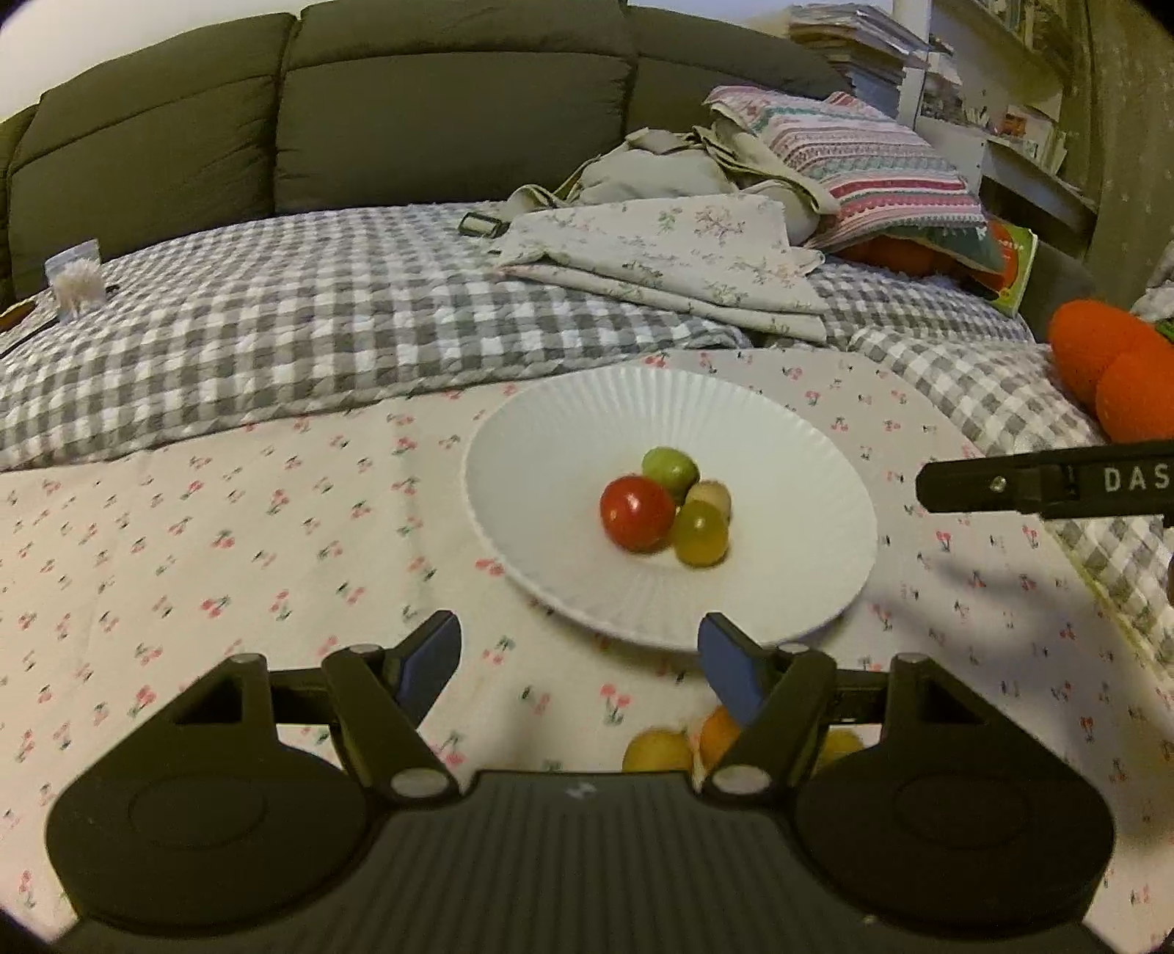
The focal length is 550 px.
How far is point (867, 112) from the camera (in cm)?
61.4
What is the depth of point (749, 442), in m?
0.325
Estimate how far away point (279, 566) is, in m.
0.255
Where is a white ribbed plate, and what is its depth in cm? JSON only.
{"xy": [540, 461], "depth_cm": 29.7}
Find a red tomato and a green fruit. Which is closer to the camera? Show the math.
Red tomato: pixel (637, 511), depth ~ 26.4 cm
Green fruit: pixel (662, 465), depth ~ 29.9 cm
Comparison: 26.4 < 29.9
Answer: red tomato
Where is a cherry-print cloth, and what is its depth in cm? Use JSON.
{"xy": [291, 541], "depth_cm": 26.8}
